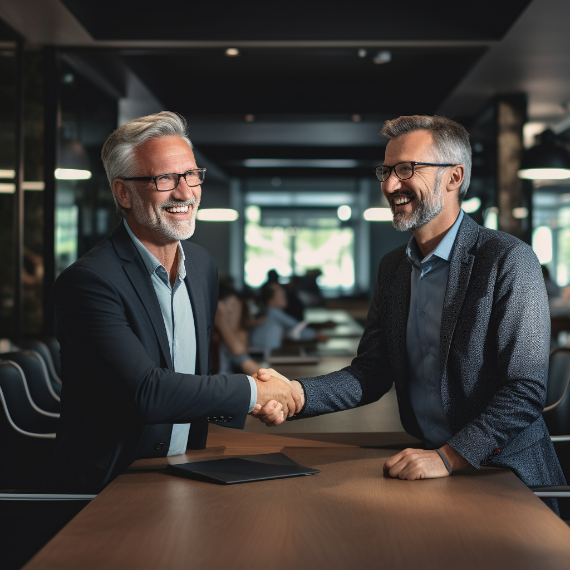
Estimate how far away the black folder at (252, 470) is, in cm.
140.1
